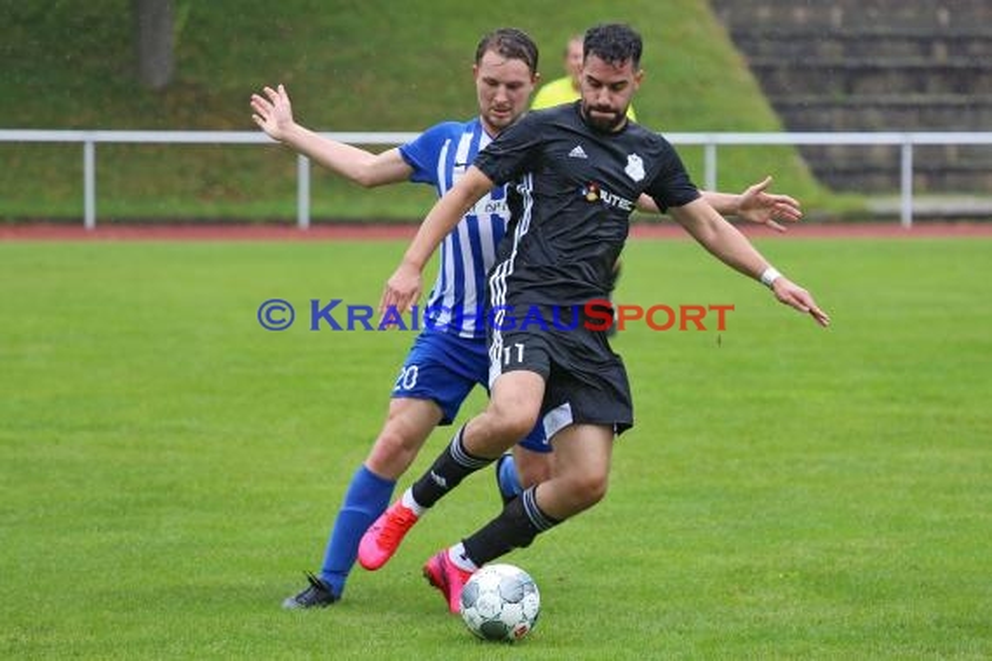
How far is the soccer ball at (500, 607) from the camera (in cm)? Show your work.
Opposite edges: (461, 602), (541, 602)
Real size ~ 25.5 cm
Size in the image = 541 - 461 = 80 px
Focal length ~ 3690 px
Distance from the camera = focal length * real size / size in the image = 3690 * 25.5 / 80 = 1176.2 cm
